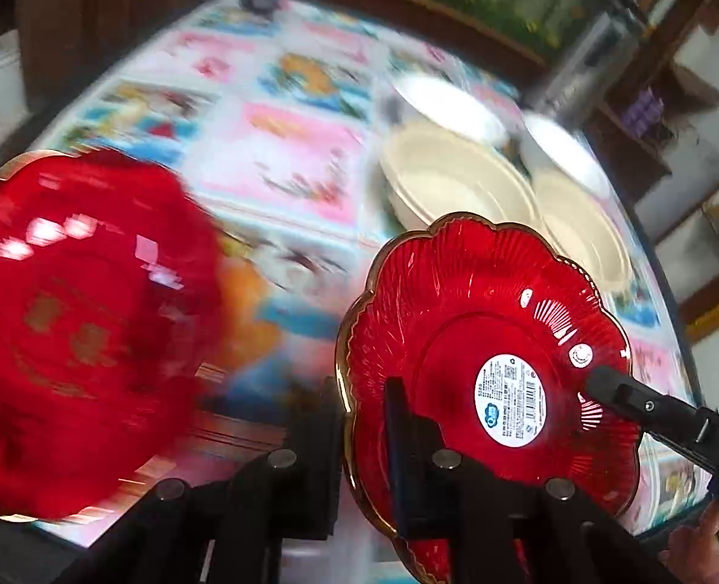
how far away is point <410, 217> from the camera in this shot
~25.2 cm

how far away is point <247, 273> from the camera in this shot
~21.8 cm

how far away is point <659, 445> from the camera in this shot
~26.3 cm

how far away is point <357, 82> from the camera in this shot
~39.3 cm

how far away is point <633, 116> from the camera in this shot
~111.7 cm

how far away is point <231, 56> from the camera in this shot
~34.7 cm

